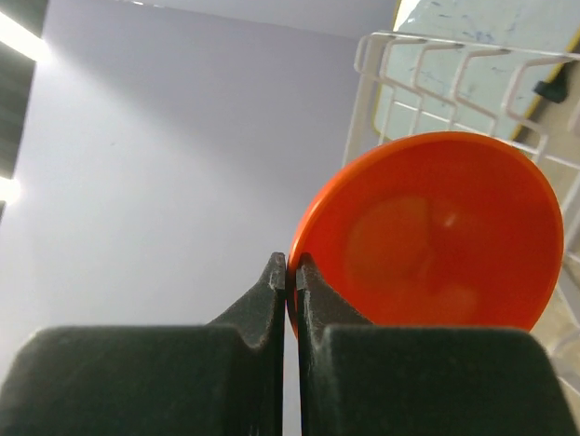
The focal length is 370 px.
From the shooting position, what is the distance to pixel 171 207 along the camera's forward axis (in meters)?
0.71

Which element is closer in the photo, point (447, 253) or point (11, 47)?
point (447, 253)

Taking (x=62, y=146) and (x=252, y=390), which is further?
(x=62, y=146)

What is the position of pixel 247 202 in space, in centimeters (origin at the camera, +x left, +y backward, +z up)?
(7.9, -67.7, 2.8)

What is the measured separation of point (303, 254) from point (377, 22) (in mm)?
590

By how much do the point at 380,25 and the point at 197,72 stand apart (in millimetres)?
348

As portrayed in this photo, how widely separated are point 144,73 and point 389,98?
48.8cm

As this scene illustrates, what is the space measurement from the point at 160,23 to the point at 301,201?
0.46 m

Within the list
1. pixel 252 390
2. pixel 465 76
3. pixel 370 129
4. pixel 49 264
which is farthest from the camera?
pixel 49 264

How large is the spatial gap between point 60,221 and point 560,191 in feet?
2.78

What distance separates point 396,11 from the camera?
1.576 feet

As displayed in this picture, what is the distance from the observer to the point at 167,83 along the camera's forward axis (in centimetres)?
72.4

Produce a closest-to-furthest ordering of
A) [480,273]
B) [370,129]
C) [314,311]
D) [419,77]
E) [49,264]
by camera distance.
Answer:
1. [314,311]
2. [480,273]
3. [419,77]
4. [370,129]
5. [49,264]

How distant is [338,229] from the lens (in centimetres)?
15.7

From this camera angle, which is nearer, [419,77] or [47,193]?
[419,77]

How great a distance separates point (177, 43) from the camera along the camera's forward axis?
723 millimetres

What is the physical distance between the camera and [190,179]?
2.309 feet

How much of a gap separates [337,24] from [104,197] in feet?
1.82

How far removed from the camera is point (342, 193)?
0.14m

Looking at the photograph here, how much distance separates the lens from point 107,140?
2.448ft

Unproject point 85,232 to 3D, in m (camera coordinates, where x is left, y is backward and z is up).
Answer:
(0.418, -0.746, -0.030)

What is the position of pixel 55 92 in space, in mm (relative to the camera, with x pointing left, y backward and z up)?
(500, -779, 267)

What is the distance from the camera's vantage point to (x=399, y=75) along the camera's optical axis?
0.53 meters
